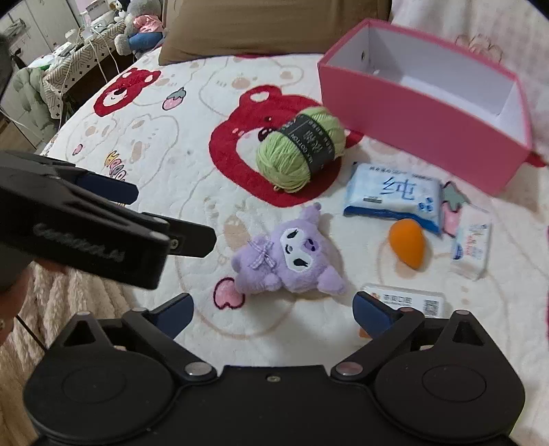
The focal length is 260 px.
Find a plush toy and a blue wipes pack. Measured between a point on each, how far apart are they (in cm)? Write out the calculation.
Plush toy: at (290, 259), depth ≈ 25.5 cm
Blue wipes pack: at (384, 192), depth ≈ 27.5 cm
Offset in the image plane ≈ 13.4 cm
Depth offset = 27.5 - 25.5 = 2.0 cm
Straight-line distance = √(offset in the image plane² + depth offset²) = √(13.4² + 2.0²) = 13.5 cm
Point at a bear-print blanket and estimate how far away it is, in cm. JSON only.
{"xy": [180, 130], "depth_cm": 42.7}
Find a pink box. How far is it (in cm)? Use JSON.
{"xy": [399, 85], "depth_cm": 22.1}
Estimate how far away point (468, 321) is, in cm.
7.0
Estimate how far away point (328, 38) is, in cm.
38.5
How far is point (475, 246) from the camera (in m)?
0.224
